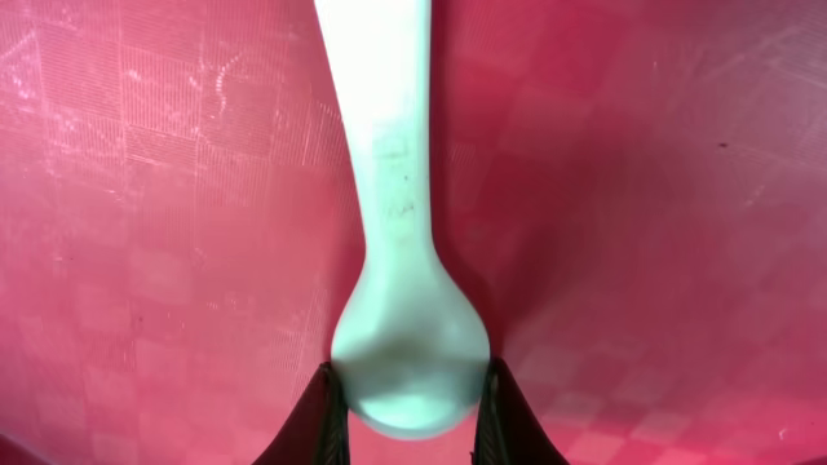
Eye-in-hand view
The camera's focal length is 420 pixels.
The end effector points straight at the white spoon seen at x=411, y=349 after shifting 0.0 cm to the right and 1.8 cm up.
